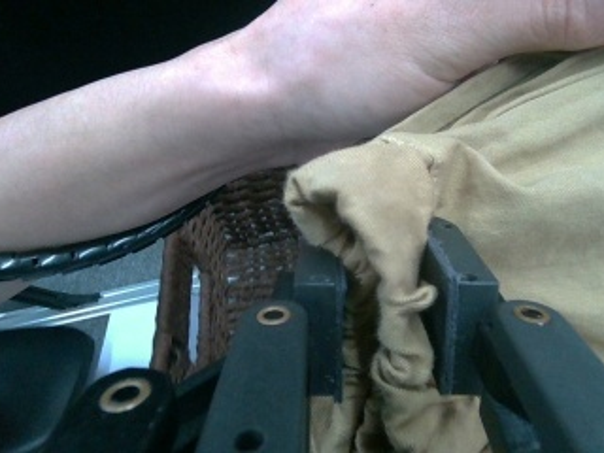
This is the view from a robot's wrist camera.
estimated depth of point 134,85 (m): 0.158
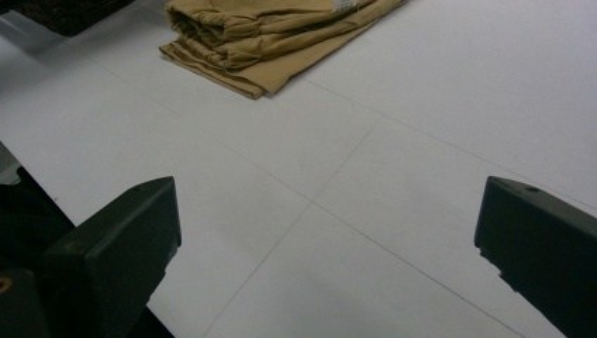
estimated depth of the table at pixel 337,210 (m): 0.198
